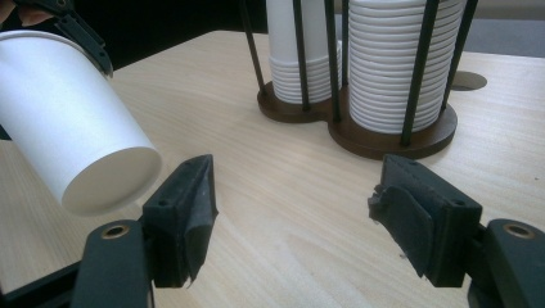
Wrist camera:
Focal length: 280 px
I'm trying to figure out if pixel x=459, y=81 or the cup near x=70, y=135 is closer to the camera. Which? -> The cup near x=70, y=135.
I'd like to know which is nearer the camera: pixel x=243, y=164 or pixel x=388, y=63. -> Pixel x=388, y=63.
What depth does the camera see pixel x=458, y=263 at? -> 70 millimeters.
